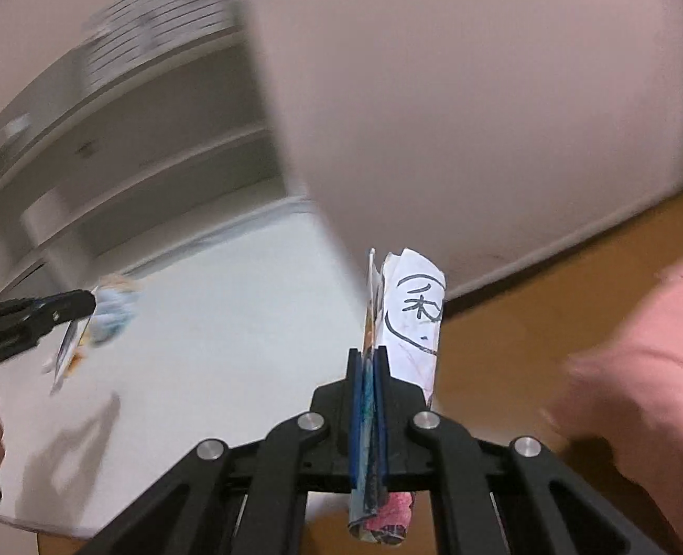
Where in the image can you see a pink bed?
(681, 356)

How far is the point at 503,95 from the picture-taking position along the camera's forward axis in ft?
2.193

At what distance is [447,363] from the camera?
0.926 meters

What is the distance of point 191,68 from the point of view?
0.451 m

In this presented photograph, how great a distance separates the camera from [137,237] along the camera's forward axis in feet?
1.900

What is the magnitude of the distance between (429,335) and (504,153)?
33.19 inches

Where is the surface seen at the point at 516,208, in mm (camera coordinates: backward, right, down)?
(-905, 553, -223)

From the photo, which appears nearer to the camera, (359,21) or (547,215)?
(359,21)

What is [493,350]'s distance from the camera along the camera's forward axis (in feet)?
2.991

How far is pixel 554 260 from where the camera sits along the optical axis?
1.141 meters

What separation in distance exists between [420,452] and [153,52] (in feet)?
1.795

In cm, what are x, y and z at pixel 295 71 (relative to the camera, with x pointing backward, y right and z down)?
(-51.3, -9.4, -38.6)

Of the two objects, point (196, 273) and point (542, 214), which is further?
point (542, 214)

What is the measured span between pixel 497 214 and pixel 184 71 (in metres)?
0.906

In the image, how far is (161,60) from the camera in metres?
0.323

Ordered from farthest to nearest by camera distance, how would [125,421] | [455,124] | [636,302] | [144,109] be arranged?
[636,302] → [455,124] → [144,109] → [125,421]

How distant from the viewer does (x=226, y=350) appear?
0.279 metres

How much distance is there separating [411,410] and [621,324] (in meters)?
1.217

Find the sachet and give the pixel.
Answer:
(66, 352)
